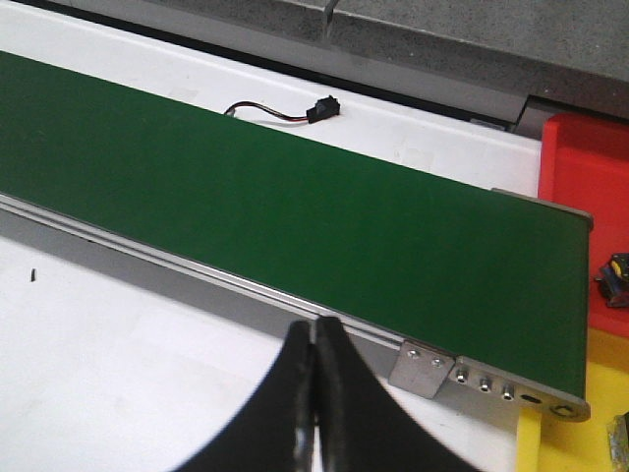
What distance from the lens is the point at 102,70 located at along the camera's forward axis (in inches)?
23.06

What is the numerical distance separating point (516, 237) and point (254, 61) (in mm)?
397

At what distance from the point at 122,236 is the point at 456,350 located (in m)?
0.24

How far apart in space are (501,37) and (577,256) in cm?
24.6

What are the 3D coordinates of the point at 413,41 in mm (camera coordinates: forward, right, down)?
(496, 104, -186)

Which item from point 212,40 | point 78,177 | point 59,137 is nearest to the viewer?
point 78,177

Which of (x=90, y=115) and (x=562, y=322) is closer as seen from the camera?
(x=562, y=322)

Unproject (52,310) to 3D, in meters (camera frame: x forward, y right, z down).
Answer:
(0.386, -0.205, 0.068)

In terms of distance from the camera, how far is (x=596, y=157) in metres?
0.51

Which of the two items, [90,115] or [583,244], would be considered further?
[90,115]

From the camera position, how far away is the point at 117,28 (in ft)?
2.11

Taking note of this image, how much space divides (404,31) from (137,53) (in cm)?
33.4

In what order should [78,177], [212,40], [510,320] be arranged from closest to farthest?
1. [510,320]
2. [78,177]
3. [212,40]

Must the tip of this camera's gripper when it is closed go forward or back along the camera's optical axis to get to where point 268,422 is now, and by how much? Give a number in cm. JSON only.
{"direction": "back", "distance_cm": 4.4}

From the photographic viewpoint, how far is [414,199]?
38.0 cm

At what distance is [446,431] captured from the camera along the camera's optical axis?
0.34m

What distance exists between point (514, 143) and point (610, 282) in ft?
0.64

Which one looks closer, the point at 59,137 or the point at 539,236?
the point at 539,236

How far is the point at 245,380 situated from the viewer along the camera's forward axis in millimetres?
356

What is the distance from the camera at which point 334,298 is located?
32.3 cm

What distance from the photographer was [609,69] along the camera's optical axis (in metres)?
0.46

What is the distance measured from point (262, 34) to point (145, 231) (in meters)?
0.32

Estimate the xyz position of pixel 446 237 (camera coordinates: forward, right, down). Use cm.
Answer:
(35.8, 10.0, 0.9)

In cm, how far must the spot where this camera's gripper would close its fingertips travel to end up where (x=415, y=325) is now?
20.9

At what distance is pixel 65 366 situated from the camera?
35.8cm

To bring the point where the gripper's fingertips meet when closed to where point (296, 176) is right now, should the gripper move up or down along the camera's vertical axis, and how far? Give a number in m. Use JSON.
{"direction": "up", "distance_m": 0.071}

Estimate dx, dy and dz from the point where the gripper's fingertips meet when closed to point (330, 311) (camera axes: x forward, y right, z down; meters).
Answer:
(0.201, 0.010, 0.025)
